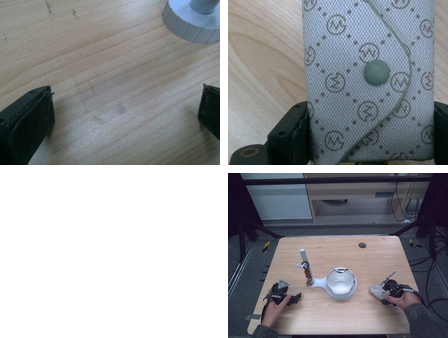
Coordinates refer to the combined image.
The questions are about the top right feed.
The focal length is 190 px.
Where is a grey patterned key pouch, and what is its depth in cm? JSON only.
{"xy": [370, 62], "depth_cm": 7.0}
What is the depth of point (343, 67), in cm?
7.0
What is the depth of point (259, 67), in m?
0.113
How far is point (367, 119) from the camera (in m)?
0.071
